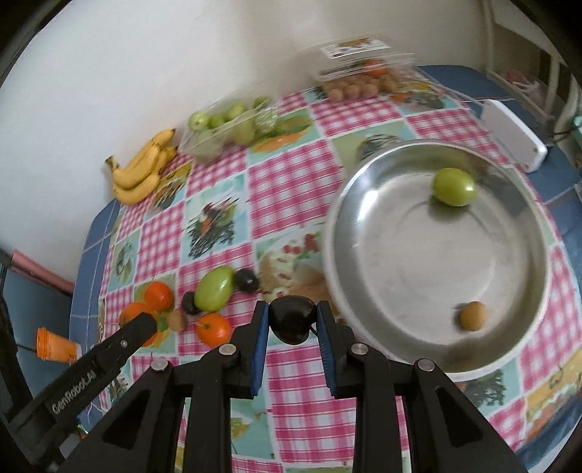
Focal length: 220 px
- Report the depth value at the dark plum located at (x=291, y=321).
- about 0.114 meters
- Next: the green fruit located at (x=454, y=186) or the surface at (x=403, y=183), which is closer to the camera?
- the green fruit located at (x=454, y=186)
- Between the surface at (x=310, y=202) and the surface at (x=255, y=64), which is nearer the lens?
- the surface at (x=310, y=202)
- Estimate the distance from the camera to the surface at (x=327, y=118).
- about 0.305 meters
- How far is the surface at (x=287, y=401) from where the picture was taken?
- about 0.175 meters
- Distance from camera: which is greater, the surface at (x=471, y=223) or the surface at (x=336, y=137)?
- the surface at (x=336, y=137)
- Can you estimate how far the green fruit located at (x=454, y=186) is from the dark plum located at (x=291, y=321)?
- about 0.192 meters
